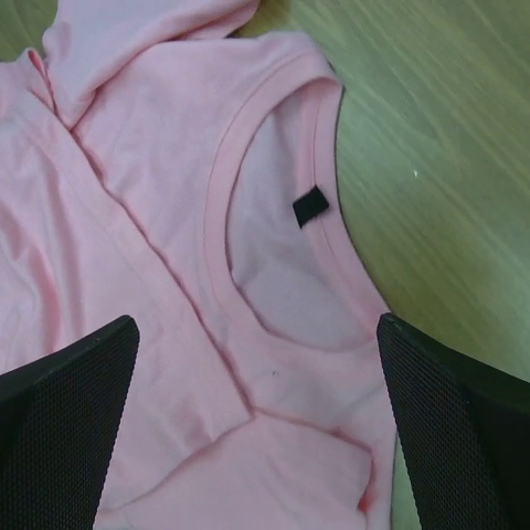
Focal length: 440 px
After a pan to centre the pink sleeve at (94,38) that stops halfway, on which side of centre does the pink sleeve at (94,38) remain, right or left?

left

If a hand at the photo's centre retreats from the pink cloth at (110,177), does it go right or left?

right

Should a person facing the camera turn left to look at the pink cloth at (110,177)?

no

